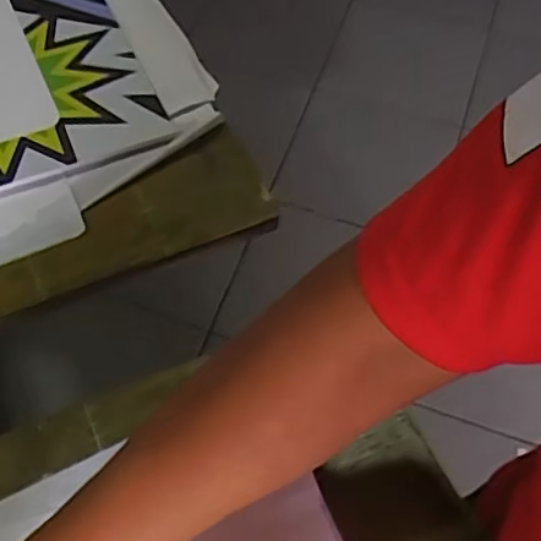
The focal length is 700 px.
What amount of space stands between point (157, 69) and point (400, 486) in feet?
1.368

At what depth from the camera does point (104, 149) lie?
584 millimetres

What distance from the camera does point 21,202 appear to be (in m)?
0.553

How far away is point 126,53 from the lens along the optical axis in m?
0.650

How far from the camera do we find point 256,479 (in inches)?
13.68

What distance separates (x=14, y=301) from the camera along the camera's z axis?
0.512 m

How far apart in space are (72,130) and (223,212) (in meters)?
0.150

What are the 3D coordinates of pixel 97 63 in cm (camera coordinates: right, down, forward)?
(-16.1, -18.9, 63.8)

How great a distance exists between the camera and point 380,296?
30.6 centimetres

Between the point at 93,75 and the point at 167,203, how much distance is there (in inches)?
6.23

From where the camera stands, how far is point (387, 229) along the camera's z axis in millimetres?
312

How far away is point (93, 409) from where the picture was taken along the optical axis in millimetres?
468

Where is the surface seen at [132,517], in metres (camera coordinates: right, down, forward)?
(-0.070, 0.125, 0.340)

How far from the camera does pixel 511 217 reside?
266 mm

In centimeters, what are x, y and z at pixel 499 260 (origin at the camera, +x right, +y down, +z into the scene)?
(8.3, -0.3, 27.3)
